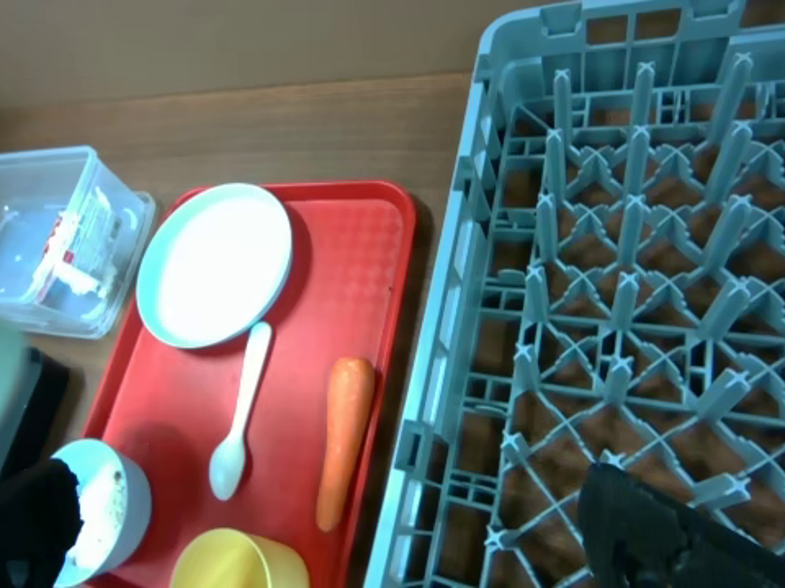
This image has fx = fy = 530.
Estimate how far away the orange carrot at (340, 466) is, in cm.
38.8
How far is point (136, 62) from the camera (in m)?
0.674
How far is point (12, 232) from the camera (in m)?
0.731
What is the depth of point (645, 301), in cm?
36.7
